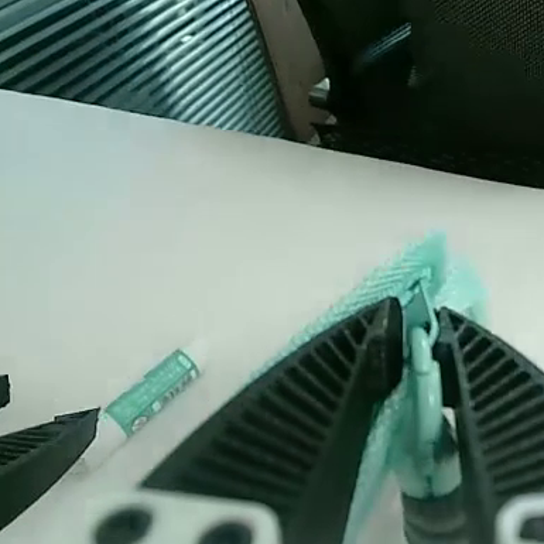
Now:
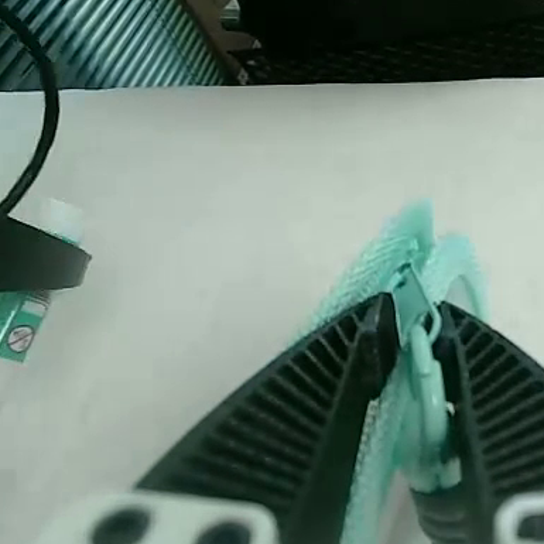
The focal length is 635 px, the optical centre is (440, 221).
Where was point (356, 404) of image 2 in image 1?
on the gripper
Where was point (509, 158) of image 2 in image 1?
out of view
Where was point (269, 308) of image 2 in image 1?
hidden
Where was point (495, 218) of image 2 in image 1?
[542, 311]
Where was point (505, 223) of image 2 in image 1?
out of view
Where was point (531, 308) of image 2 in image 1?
out of view
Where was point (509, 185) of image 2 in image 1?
out of view
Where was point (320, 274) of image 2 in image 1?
hidden
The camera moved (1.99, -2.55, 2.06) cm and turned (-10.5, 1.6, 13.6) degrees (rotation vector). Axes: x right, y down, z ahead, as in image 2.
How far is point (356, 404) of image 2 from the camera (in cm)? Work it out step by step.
Match in image 1: it moves with the camera, so can't triangulate
Depth: about 11.2 cm
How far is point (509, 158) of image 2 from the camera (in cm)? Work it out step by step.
Match in image 1: out of view, so can't triangulate
Depth: about 34.4 cm
